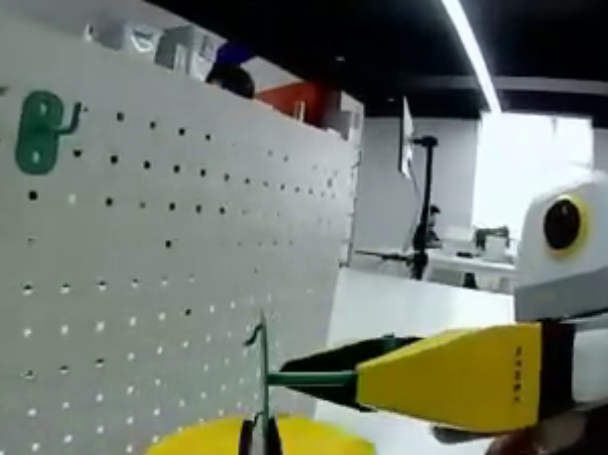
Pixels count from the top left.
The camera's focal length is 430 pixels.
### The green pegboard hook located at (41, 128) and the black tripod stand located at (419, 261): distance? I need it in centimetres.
228.5 centimeters

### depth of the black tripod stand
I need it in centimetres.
222.1 centimeters

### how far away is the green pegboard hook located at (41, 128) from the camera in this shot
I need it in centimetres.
20.6 centimeters

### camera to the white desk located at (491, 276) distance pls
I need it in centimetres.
322.4 centimeters

